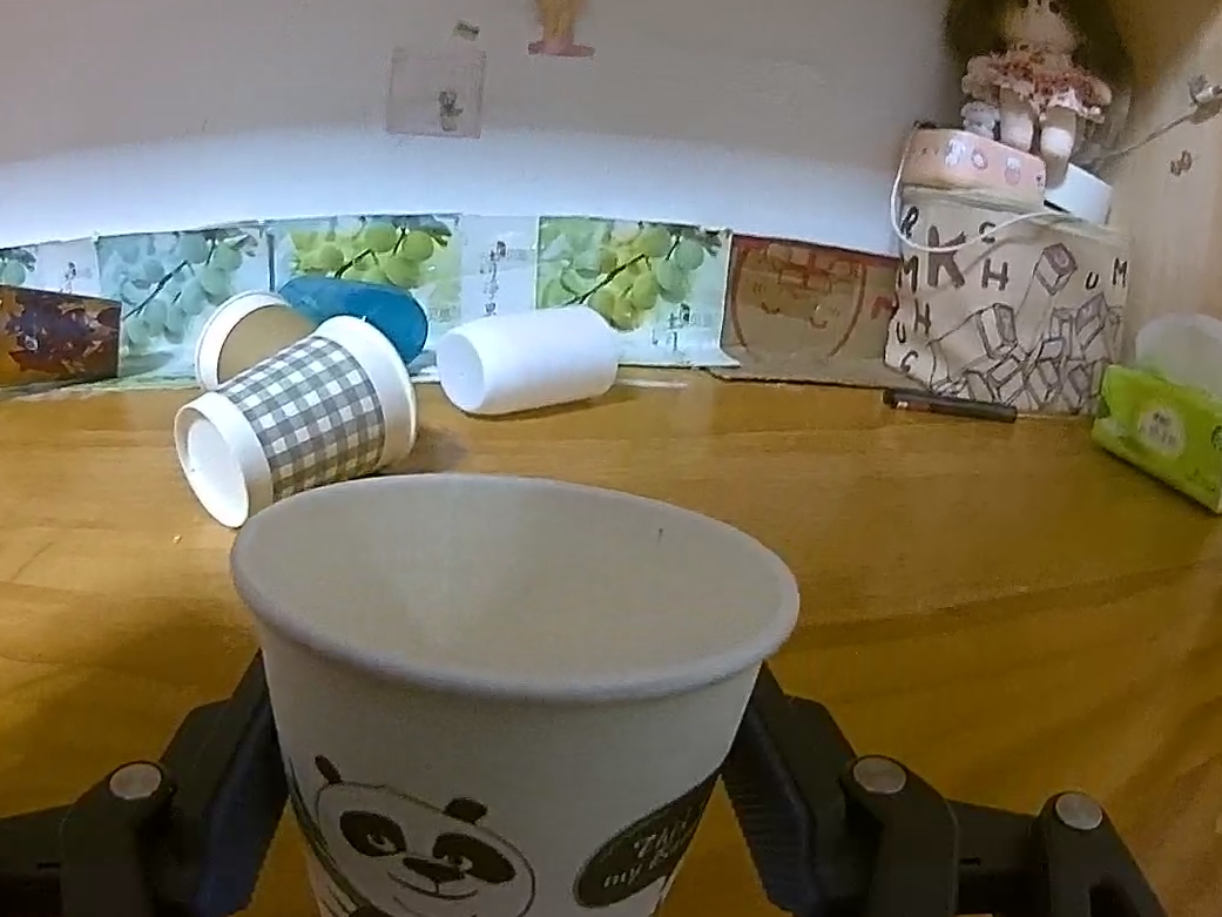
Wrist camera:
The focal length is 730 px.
If I tell someone to run a cable straight from the camera to one object, which needs more cable, the panda cup at (512,756) or the checked cup at (301,427)?
Answer:
the checked cup
If you index the photo as a matrix with rows counted from the top, does the panda cup at (512,756) sit in an earlier row than the brown cup at (248,339)?
Answer:
no
A person stands opposite the camera, facing it. Is 'reach left from the plain white cup at (530,359)' the right advice for getting the brown cup at (248,339)?
Answer:
no
If this image were rotated 180 degrees, on which side of the checked cup at (301,427) would the plain white cup at (530,359) be, right or left?
Answer:
left
Which of the checked cup at (301,427) or the panda cup at (512,756) could be slid left, as the camera sees it, without getting any closer to the other?
Answer:
the checked cup
With depth measured from the camera, does `depth(the panda cup at (512,756)) < depth(the checked cup at (301,427))` hold?
Answer:
yes
